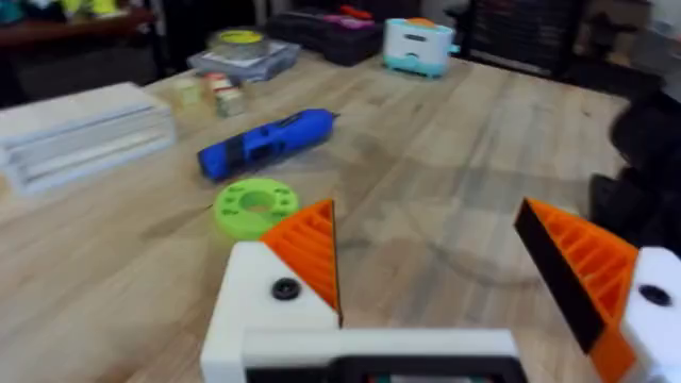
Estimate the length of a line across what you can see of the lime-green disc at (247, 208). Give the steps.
Physical size ≈ 8.4 cm
Endpoints: (220, 228), (282, 184)
Size in the image = √((282 − 220)² + (228 − 184)²) = 76 px
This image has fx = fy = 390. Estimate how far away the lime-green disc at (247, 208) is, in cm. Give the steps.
Depth = focal length × physical size / size in the image = 390 × 8.4 / 76 = 43.1 cm
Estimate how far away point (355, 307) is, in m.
0.340
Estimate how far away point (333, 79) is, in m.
0.753
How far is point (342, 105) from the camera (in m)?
0.659
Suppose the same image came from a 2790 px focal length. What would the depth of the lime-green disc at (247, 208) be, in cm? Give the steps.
Depth = focal length × physical size / size in the image = 2790 × 8.4 / 76 = 308.4 cm
